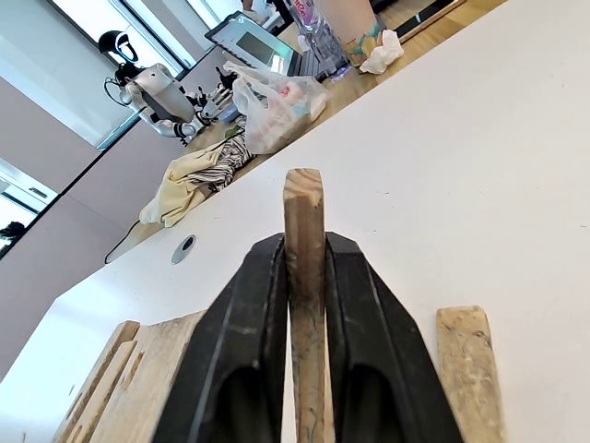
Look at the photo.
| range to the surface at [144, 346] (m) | 0.331 |
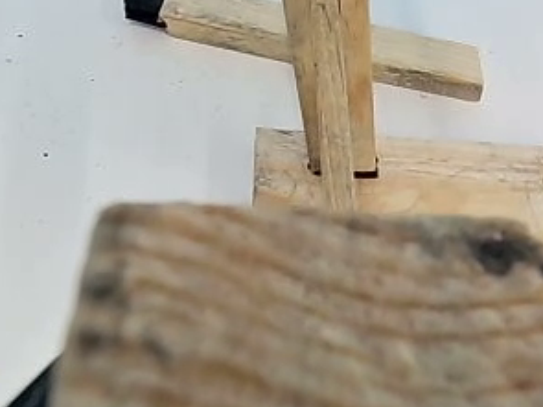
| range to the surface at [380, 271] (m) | 0.061 |
